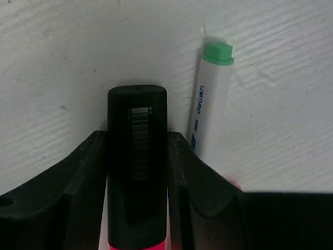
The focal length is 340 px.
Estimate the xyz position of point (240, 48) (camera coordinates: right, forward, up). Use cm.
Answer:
(3.0, 14.0, 3.2)

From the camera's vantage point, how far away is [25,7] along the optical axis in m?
0.125

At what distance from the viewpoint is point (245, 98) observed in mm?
150

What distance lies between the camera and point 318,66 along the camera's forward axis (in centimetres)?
14.7

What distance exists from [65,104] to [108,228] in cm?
5.9

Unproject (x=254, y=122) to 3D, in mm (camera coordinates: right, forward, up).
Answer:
(39, 155, 2)

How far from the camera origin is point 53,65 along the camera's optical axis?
13.6cm

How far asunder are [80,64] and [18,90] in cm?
2.9

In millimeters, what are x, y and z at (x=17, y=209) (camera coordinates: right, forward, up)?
(-30, 67, -17)

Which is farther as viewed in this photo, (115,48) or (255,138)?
(255,138)

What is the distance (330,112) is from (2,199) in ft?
0.455

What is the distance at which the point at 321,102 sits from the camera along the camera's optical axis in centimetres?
15.4

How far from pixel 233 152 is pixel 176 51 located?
5.5 centimetres

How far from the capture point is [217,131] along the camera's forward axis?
5.95 inches

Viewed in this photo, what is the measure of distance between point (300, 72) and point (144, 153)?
0.075 metres

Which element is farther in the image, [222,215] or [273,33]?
[273,33]

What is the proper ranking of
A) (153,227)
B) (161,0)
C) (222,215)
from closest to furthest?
(222,215) < (161,0) < (153,227)

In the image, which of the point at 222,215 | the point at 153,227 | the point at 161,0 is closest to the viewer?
the point at 222,215

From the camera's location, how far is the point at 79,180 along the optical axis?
91 millimetres

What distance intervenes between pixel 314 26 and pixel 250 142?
5.6 cm

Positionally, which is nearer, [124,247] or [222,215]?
[222,215]

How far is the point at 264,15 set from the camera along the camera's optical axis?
13.6cm

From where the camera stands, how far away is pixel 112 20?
131mm
